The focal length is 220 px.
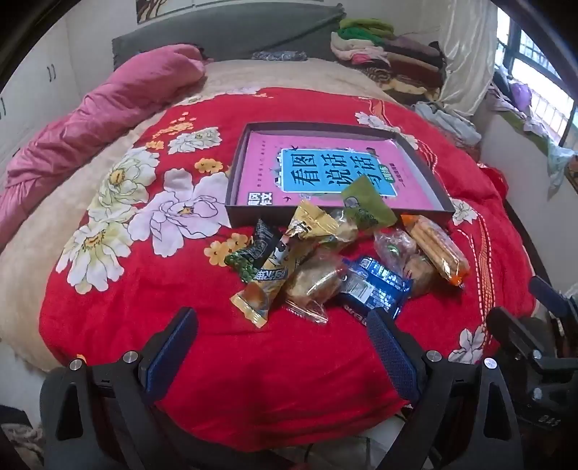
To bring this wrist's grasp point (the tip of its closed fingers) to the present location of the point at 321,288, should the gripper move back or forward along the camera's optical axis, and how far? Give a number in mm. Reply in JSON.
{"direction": "forward", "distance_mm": 56}

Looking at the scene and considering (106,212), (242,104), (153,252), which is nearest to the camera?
(153,252)

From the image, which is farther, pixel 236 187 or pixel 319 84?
pixel 319 84

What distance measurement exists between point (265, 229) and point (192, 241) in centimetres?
7.8

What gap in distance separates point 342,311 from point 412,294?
7.8cm

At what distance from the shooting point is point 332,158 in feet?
1.096

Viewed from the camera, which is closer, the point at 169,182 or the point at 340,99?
the point at 169,182

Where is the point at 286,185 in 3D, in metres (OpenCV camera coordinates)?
(0.002, -0.084, 0.294)

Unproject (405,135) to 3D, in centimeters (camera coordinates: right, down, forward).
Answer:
(28.4, -26.4, 42.0)

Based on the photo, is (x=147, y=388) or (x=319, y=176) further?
(x=319, y=176)

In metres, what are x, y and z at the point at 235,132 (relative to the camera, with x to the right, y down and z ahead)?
(-0.096, -0.225, 0.388)

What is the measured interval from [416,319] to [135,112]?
84.2cm

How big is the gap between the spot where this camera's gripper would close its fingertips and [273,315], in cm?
7.2

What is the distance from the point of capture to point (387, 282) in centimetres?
19.7

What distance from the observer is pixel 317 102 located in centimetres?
51.8

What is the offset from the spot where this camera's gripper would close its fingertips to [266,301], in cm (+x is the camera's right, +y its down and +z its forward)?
(-1.6, 1.2, 5.7)

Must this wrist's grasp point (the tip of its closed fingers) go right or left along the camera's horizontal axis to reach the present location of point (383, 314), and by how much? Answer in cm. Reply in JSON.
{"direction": "right", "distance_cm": 5.0}

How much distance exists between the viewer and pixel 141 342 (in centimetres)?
17.1

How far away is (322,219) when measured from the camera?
6.96 inches

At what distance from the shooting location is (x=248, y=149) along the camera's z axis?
0.341 m

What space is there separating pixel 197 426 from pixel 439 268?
0.275 metres

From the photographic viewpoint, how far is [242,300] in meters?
0.199

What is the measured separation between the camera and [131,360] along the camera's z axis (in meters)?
0.062

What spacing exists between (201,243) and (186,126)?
342mm

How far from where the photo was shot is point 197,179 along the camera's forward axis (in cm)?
30.0

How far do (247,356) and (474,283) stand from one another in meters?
0.282

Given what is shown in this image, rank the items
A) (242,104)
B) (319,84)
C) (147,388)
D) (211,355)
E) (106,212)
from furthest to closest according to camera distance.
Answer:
(319,84)
(242,104)
(106,212)
(211,355)
(147,388)
